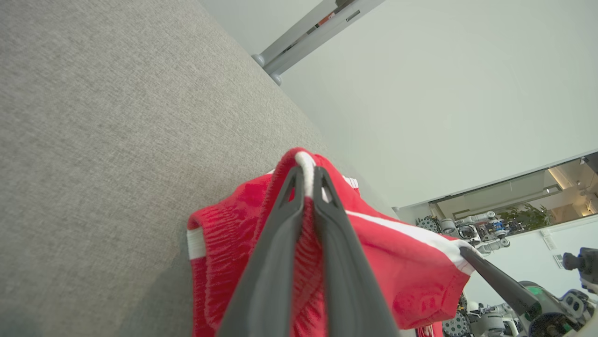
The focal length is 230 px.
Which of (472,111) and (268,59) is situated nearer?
(268,59)

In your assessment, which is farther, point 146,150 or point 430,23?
point 430,23

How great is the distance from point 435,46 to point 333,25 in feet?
0.870

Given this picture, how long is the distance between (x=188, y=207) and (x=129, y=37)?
13.2cm

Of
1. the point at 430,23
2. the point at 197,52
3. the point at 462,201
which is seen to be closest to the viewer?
the point at 197,52

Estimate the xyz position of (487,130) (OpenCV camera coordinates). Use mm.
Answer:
(643, -105, 761)

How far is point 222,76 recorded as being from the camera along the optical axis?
231mm

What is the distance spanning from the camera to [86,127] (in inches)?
4.71

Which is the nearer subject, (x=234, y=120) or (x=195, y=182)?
(x=195, y=182)

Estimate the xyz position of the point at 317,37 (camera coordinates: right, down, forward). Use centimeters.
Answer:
(4.7, -30.7, 56.6)

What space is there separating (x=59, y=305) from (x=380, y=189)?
107.4 centimetres

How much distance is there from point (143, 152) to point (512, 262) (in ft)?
13.300

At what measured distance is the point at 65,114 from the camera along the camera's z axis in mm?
114

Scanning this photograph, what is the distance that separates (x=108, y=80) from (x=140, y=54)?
38 millimetres

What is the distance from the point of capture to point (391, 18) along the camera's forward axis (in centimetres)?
52.2

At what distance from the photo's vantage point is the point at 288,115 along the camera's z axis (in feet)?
1.054

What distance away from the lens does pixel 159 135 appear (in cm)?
15.2

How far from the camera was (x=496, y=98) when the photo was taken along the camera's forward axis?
0.667 m

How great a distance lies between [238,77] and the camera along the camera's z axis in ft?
0.836

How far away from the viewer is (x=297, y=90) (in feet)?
2.232

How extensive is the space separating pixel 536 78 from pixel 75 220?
3.171 feet

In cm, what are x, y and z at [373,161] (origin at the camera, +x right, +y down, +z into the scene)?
(29.4, 0.2, 90.5)

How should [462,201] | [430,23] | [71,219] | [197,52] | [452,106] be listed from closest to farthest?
[71,219], [197,52], [430,23], [452,106], [462,201]
